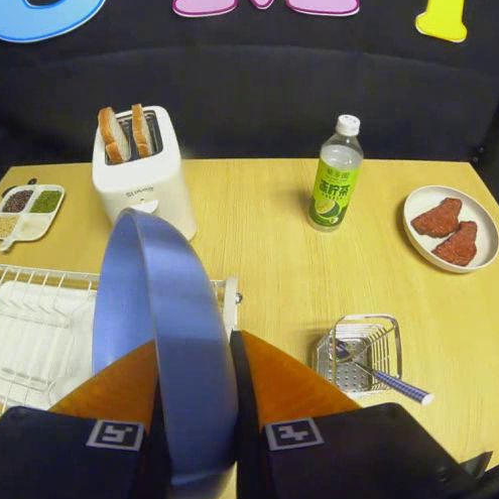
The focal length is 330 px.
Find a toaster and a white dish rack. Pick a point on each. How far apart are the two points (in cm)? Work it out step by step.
Toaster: pixel (141, 184), depth ≈ 39.8 cm
White dish rack: pixel (15, 344), depth ≈ 38.2 cm
Offset in the image plane ≈ 33.0 cm
Depth offset = 39.8 - 38.2 = 1.6 cm
Total distance = √(offset in the image plane² + depth offset²) = √(33.0² + 1.6²) = 33.0 cm
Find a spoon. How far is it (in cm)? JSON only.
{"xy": [343, 359], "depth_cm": 32.1}
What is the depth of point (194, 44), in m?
0.551
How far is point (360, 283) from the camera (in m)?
0.426
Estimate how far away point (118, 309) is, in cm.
21.2
